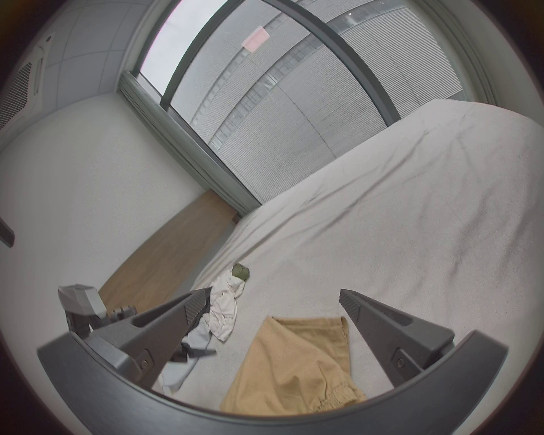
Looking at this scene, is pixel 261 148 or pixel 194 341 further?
pixel 261 148

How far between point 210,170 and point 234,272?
106.5 centimetres

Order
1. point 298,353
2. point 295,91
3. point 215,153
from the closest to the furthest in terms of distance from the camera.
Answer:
point 298,353 → point 295,91 → point 215,153

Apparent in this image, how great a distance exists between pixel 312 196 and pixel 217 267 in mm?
699

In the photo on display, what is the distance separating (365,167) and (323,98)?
28.12 inches

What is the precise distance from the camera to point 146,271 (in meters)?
0.77

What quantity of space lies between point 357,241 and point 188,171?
1.60 m

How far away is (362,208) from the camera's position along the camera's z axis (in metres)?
0.39

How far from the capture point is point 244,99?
3.254ft

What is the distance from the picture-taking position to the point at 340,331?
0.18 metres

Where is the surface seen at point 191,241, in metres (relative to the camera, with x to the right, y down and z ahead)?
(-0.640, 0.189, 1.087)

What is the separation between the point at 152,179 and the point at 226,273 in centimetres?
115.0

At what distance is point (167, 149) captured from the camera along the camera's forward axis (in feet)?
4.16

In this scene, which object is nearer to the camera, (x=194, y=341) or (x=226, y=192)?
(x=194, y=341)

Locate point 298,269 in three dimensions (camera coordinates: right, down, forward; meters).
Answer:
(0.076, 0.144, 0.401)

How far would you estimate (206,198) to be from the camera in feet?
4.51

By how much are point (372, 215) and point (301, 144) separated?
945 mm

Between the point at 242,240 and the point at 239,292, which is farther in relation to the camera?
the point at 242,240

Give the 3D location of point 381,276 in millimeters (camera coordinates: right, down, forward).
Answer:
(200, 105, 215)

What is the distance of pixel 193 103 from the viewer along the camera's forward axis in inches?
43.41

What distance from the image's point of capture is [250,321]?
0.36 meters

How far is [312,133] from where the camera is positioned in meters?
1.01

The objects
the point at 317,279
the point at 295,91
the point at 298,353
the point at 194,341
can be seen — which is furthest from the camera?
the point at 295,91
